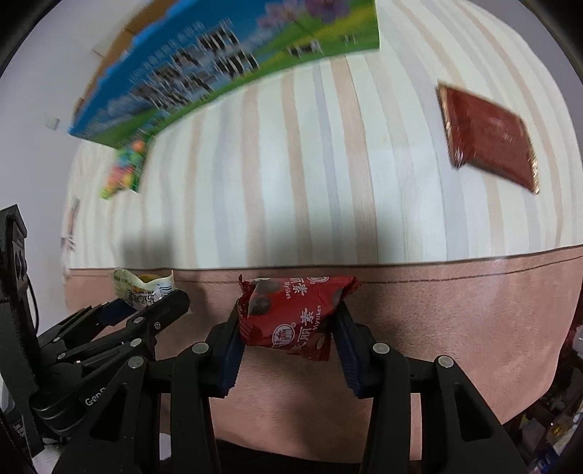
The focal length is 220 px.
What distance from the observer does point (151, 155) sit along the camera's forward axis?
0.235 metres

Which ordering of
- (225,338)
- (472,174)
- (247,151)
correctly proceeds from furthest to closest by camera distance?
(247,151) → (472,174) → (225,338)

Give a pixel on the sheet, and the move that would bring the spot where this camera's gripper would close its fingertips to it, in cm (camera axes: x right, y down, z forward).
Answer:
[310, 182], offset (1.4, -8.6, 3.7)

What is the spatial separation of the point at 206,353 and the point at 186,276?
0.507ft

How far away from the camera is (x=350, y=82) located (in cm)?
15.2

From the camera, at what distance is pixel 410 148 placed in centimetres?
14.0

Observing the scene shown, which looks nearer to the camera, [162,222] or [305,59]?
[305,59]

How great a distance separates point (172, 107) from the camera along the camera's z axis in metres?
0.193

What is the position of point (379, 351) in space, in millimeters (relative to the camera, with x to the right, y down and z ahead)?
(33, 38, 71)

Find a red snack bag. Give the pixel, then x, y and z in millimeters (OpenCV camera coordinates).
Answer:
(292, 317), at (1, 30, 94)

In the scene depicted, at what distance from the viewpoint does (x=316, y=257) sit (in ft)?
0.547

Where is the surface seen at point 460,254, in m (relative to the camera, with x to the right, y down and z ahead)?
(0.125, 0.005, 0.130)

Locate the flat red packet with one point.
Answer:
[488, 139]

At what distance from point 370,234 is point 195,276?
0.161 meters

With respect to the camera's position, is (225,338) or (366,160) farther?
(366,160)

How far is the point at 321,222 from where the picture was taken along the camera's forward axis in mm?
165

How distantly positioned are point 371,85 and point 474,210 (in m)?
0.133

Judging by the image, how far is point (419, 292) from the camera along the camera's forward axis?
0.462 ft

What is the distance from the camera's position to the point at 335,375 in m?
0.165

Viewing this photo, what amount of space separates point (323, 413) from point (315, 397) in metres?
0.022
